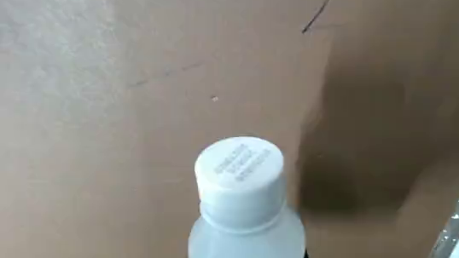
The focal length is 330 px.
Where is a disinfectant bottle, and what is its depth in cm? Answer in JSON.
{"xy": [247, 237], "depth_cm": 10.4}
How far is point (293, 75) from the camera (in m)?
0.147
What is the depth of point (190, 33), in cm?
14.1
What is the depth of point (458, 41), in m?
0.131
